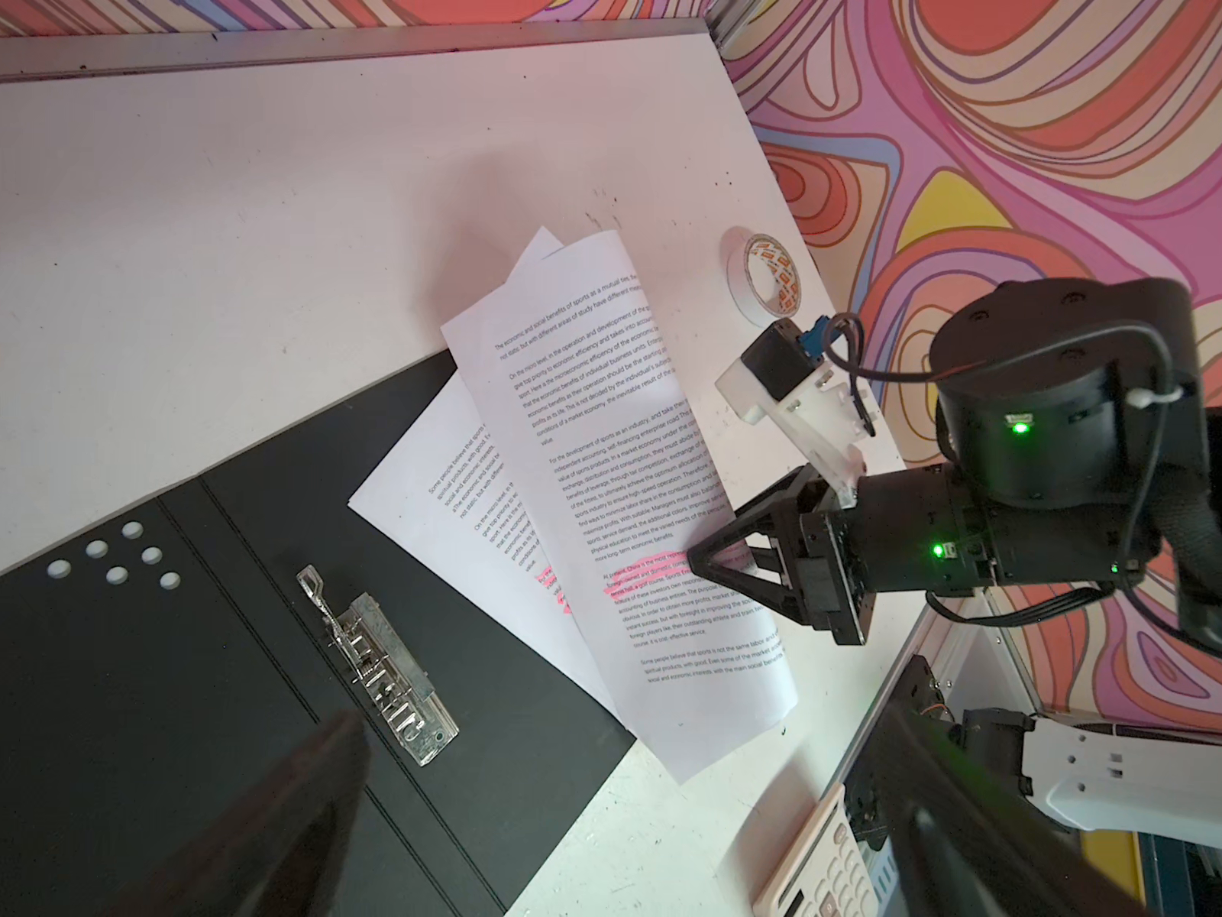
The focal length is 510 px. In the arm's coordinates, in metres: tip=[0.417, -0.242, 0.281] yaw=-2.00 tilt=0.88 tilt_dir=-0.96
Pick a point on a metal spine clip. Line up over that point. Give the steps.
Metal spine clip: at (390, 676)
Going straight down, the gripper lands at: (373, 646)
Error right in the image: about 0.011 m
Error up in the image: about -0.017 m
Image right, in the arm's axes = (cos(yaw), sin(yaw)) = (cos(-2.00), sin(-2.00)) = (-0.416, -0.909)
Image up, in the arm's axes = (-sin(yaw), cos(yaw)) = (0.909, -0.416)
Move = error right * image right + error up * image up = 0.011 * (-0.416, -0.909) + (-0.017) * (0.909, -0.416) = (-0.020, -0.003) m
New position = tip + move = (0.417, -0.242) + (-0.020, -0.003) = (0.397, -0.245) m
Length of the move = sqrt((-0.020)^2 + (-0.003)^2) = 0.02022 m
Already lined up (within 0.02 m)? 0.02022 >= 0.02, so no
